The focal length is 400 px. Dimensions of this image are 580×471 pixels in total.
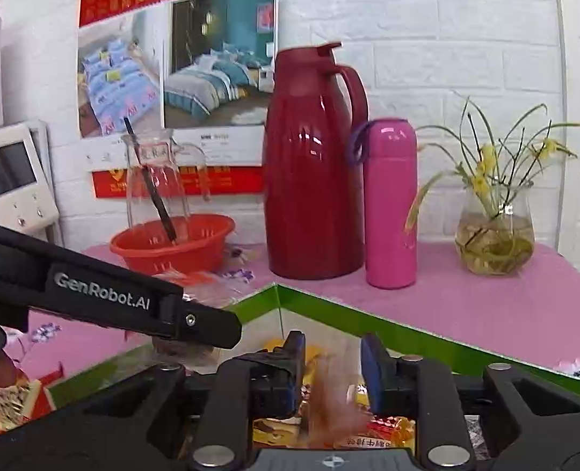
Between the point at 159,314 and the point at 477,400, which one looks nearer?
the point at 477,400

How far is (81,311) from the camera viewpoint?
10.3 centimetres

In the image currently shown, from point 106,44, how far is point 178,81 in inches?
7.20

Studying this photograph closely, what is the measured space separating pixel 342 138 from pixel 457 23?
254 mm

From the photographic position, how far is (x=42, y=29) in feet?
2.121

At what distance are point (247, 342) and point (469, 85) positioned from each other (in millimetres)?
464

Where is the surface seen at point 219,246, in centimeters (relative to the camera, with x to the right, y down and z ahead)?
(-9.6, 1.4, 53.9)

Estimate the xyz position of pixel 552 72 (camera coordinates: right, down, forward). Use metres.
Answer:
(0.381, -0.248, 0.465)

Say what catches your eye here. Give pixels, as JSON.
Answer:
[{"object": "blurred reddish-brown snack", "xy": [332, 408]}]

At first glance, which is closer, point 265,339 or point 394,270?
point 265,339

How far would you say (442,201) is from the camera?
57.4 cm

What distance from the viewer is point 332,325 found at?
297mm

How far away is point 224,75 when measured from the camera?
0.574m

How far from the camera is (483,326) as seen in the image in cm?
35.5

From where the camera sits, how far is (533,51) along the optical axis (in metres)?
0.465

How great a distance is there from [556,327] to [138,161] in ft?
1.794

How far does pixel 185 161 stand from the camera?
1.838 ft

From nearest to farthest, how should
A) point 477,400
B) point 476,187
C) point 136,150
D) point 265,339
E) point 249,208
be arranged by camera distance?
point 477,400, point 265,339, point 476,187, point 136,150, point 249,208
